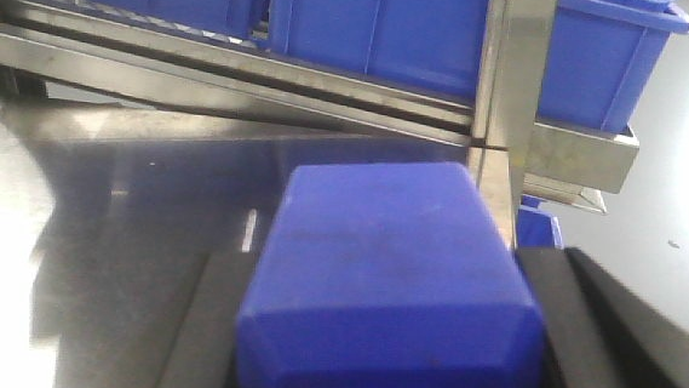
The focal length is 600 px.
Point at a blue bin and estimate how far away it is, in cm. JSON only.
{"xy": [389, 321], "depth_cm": 7.7}
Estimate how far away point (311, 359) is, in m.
0.077
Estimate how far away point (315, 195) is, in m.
0.109
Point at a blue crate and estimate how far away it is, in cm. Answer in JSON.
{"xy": [378, 12], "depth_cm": 71.6}
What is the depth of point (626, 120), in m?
0.723
